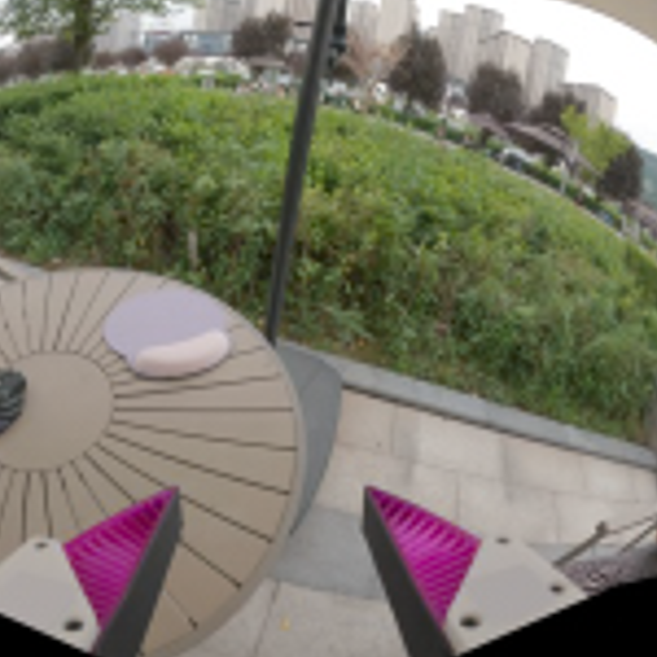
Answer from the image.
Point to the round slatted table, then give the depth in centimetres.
(x=50, y=453), 40 cm
